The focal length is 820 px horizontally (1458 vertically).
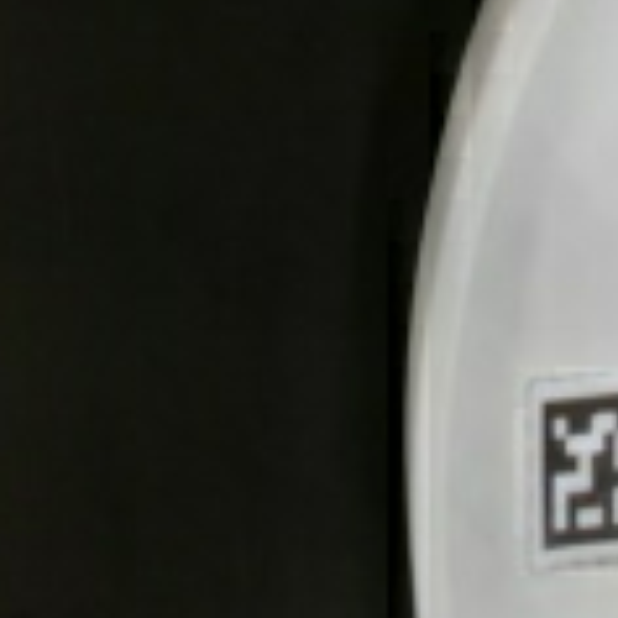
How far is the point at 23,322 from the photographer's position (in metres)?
0.175

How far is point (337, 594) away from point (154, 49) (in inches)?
3.09

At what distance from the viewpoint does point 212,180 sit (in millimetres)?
167

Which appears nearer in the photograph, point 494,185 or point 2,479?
point 494,185

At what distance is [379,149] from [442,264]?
0.069 feet

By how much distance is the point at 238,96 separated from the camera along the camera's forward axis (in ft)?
0.533

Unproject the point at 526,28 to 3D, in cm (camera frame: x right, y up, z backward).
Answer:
(3.8, 2.7, -14.1)

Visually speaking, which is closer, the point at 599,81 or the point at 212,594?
the point at 599,81

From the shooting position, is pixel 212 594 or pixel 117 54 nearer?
pixel 117 54

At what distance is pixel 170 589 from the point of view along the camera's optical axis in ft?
0.619

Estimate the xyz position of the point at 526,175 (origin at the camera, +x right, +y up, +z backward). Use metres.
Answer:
(0.042, 0.015, -0.158)

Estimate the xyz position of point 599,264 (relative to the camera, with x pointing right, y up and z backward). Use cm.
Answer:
(5.8, 0.5, -16.3)

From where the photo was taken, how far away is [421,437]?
0.521 feet

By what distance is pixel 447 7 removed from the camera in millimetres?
156

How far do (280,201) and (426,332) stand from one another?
0.034 m

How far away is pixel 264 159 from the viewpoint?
6.50 inches

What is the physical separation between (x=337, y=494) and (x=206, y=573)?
3.1 cm

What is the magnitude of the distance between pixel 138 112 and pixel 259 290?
3.1cm

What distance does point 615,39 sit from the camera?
15.2 cm

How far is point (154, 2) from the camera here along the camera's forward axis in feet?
0.522

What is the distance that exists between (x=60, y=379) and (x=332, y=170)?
2.49 inches
